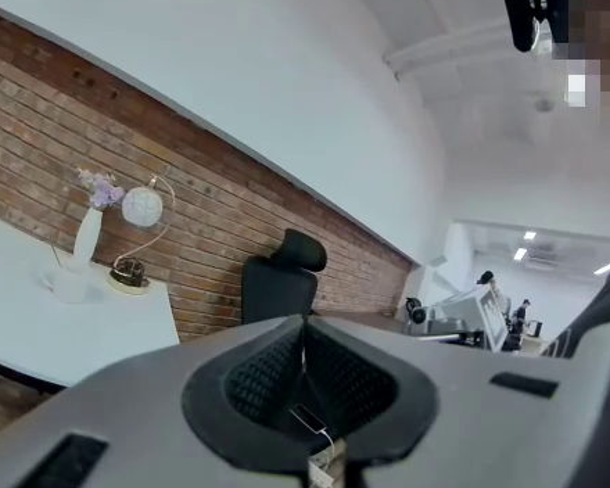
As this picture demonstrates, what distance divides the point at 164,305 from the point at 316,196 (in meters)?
0.91

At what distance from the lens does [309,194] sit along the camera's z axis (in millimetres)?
1252

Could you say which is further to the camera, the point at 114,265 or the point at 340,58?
the point at 340,58

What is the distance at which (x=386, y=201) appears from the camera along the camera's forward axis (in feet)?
5.21

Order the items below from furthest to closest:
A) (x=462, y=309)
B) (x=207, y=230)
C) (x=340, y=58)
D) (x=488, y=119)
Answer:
(x=488, y=119) > (x=340, y=58) > (x=207, y=230) > (x=462, y=309)

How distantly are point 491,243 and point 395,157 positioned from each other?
5645 mm

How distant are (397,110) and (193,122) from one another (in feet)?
5.31

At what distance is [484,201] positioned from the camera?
209.5 cm

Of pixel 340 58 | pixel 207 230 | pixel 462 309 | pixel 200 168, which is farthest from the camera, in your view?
pixel 340 58

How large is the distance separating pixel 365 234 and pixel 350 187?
57.5 centimetres

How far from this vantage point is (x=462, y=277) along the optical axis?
4838 millimetres

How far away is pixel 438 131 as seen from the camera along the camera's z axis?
2.21 metres

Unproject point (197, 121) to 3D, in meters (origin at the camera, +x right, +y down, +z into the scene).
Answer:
(-0.436, -0.482, 0.694)

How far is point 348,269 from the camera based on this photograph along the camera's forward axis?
1.66 metres

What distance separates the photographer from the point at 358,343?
0.08 meters

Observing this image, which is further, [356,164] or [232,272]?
[356,164]

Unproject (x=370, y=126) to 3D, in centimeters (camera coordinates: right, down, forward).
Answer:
(47.1, -81.7, 129.4)

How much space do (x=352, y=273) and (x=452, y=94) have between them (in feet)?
7.05

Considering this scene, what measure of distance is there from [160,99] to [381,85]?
154.5cm

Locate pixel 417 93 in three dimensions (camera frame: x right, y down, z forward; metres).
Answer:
(1.228, -1.570, 1.724)

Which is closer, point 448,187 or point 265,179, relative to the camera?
point 265,179

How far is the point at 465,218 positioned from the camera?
87.71 inches

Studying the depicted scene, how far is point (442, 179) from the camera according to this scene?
2512mm
